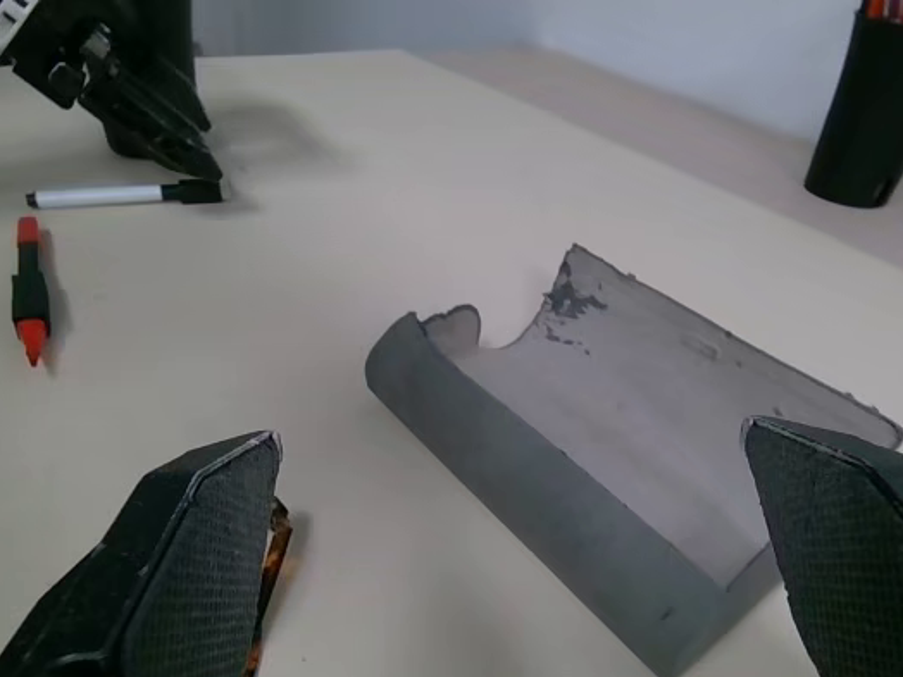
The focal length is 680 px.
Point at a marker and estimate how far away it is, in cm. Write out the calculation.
Position in the image: (193, 190)
Endpoints: (26, 196), (221, 191)
Span in the image = sqrt((221 - 26)^2 + (196 - 191)^2) = 195 px
True span ≈ 10.7 cm
Depth = focal length * true span / span in the image = 680 * 10.7 / 195 = 37.3 cm
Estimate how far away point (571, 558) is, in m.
0.21
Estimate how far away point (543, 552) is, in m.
0.21
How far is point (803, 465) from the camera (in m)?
0.09
